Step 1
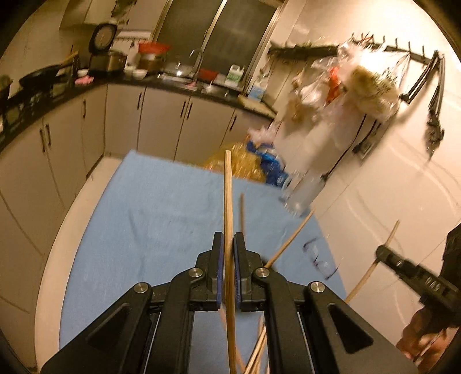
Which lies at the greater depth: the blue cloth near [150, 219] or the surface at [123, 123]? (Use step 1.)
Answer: The surface at [123, 123]
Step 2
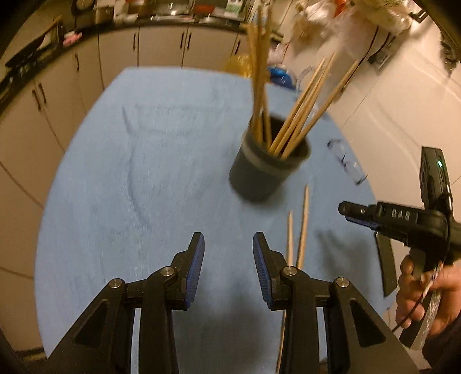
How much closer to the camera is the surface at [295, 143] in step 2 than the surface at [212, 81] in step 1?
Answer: 52.2 inches
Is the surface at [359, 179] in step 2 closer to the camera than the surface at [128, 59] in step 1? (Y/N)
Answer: Y
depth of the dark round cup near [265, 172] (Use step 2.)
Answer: Roughly 7.8 inches
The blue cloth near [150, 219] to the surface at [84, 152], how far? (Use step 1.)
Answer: Roughly 45.7 inches
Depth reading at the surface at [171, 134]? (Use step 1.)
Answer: Roughly 54.5 inches
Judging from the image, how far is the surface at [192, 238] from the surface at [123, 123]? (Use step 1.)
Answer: Roughly 53.4 inches
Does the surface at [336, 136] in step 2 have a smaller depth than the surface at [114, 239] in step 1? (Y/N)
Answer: N
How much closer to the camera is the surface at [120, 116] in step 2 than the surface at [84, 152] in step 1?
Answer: 28.1 inches
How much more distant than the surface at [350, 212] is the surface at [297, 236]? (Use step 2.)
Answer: Roughly 2.6 inches
